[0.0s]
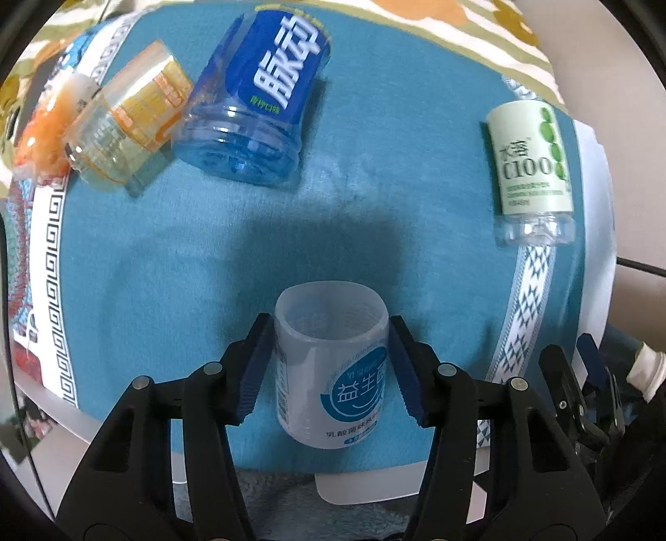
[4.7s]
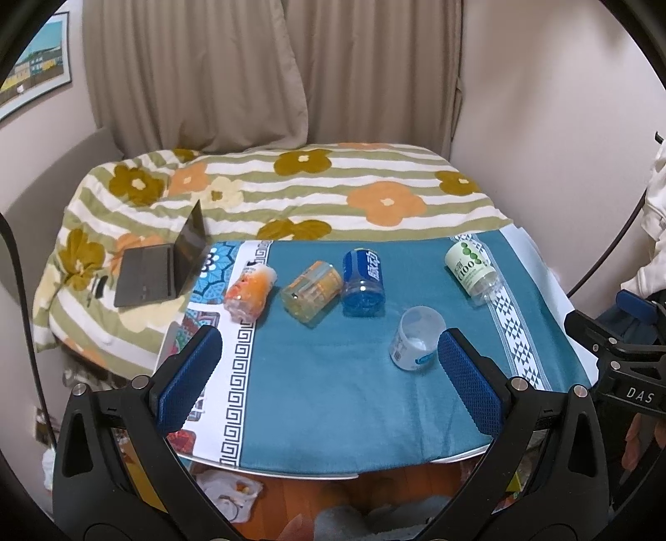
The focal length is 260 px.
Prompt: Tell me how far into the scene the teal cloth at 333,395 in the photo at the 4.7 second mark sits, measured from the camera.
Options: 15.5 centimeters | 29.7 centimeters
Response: 29.7 centimeters

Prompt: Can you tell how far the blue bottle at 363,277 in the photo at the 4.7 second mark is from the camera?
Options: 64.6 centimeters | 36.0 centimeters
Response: 36.0 centimeters

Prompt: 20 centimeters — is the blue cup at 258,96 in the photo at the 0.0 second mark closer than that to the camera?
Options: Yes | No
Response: Yes

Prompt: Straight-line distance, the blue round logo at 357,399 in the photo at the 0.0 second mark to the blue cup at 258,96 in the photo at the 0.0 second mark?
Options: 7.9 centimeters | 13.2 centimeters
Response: 13.2 centimeters

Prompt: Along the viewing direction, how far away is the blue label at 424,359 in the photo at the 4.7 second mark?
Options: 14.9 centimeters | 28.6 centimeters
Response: 28.6 centimeters

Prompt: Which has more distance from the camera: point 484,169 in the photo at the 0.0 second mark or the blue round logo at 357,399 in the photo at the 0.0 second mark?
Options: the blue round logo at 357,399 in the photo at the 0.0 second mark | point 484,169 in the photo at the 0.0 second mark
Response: point 484,169 in the photo at the 0.0 second mark

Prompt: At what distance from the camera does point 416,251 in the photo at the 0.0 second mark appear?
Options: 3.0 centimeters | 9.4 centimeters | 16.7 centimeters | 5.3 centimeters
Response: 16.7 centimeters

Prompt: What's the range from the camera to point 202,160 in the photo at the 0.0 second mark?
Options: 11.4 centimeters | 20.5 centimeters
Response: 11.4 centimeters

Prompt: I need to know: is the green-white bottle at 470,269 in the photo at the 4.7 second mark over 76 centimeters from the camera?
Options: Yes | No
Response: No

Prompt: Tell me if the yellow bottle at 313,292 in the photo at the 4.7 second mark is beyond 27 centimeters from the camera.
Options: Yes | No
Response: Yes

